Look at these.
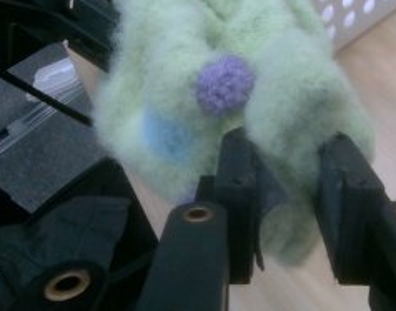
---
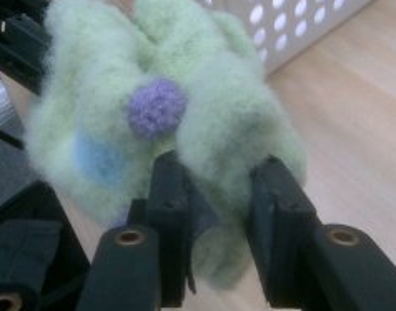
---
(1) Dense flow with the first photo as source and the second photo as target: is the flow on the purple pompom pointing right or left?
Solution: Left.
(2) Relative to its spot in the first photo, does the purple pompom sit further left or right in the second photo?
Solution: Left.
